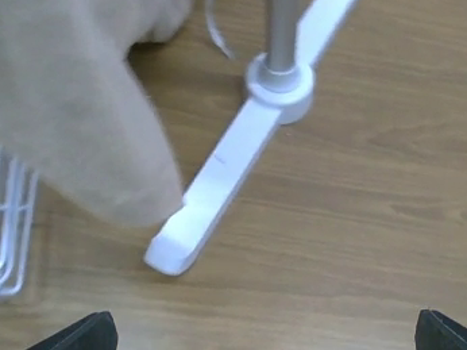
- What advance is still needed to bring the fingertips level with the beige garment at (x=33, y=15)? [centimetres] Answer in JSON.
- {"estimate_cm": 8.3}
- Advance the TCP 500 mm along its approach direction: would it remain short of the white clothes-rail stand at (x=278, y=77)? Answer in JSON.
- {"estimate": false}
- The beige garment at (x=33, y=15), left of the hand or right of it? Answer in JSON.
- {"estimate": "left"}
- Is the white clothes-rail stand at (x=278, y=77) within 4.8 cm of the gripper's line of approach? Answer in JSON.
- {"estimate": false}
